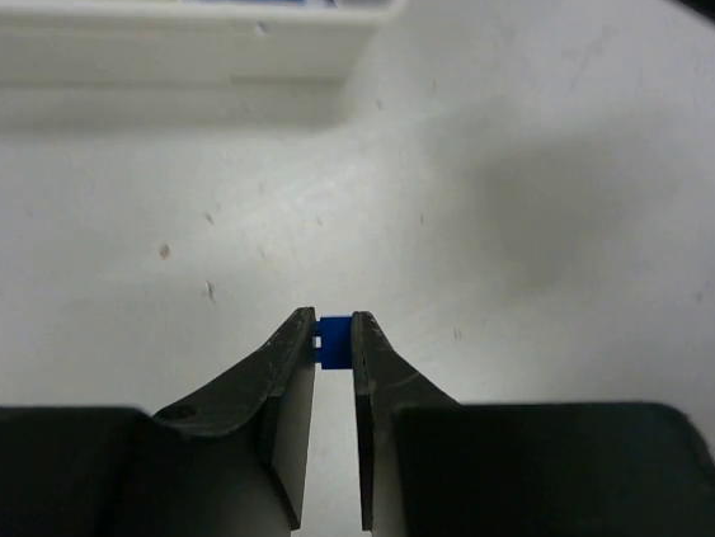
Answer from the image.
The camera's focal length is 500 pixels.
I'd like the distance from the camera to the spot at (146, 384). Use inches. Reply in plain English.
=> The camera sees the spot at (146, 384) at a depth of 8.4 in.
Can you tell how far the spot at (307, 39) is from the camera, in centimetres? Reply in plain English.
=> Relative to the camera, the spot at (307, 39) sits at a depth of 20.7 cm.
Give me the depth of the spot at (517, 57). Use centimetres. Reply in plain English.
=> From the viewpoint of this photo, the spot at (517, 57) is 27.8 cm away.
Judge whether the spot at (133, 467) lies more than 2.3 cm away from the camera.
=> Yep
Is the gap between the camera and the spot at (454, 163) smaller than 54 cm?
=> Yep
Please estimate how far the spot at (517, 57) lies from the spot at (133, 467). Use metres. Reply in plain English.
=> The spot at (133, 467) lies at a distance from the spot at (517, 57) of about 0.298 m.
